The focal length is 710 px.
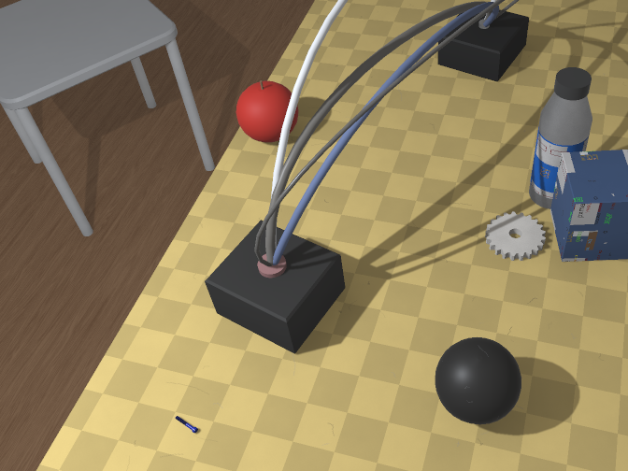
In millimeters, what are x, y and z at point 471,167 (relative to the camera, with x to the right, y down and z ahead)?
(167, -72, 752)

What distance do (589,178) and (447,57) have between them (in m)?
0.306

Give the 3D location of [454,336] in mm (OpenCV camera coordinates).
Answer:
(123, 89, 618)

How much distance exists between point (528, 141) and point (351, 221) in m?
0.220

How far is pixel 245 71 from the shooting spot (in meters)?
2.371

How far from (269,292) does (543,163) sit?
285 millimetres

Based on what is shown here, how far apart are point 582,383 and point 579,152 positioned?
20.7 cm

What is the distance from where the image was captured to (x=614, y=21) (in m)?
0.894

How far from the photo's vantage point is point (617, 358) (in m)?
0.585

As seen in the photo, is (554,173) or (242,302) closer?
(242,302)

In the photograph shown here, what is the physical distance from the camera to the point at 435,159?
767mm

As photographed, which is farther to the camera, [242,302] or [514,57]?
[514,57]

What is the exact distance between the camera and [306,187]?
2.499 ft

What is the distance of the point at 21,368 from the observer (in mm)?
1698

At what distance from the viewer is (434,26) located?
3.054 feet

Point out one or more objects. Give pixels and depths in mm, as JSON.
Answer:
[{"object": "ball", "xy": [478, 380], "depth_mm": 519}, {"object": "bottle", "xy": [560, 131], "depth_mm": 627}, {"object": "gear", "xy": [511, 245], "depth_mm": 667}]

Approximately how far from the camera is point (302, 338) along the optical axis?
0.626 metres
